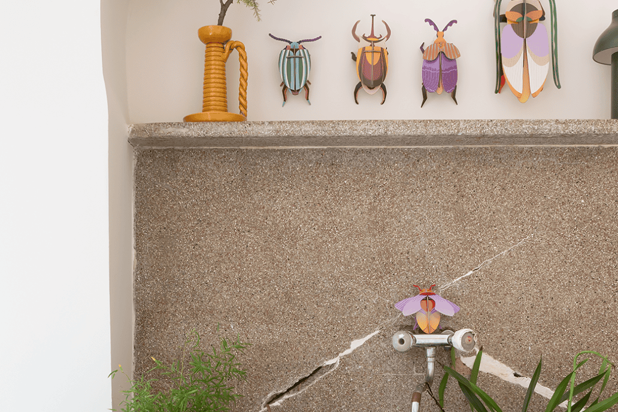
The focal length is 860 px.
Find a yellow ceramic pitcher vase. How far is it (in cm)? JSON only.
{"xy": [219, 76], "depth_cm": 169.9}
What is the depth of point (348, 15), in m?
1.780
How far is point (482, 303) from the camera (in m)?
1.756
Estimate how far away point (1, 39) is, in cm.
159.2
